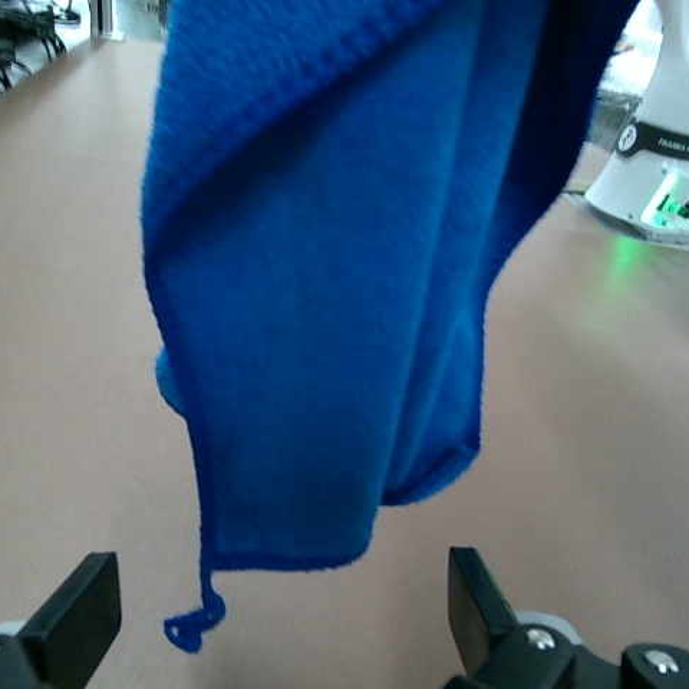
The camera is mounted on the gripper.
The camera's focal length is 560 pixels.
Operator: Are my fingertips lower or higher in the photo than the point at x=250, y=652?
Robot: Higher
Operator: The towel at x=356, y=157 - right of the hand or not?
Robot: Yep
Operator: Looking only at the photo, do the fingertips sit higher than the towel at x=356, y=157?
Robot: Nope
